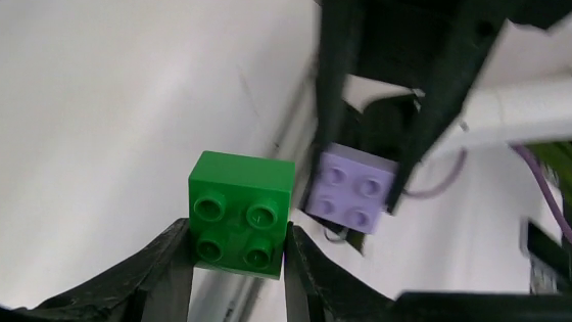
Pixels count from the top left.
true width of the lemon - not found
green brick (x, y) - <240, 205>
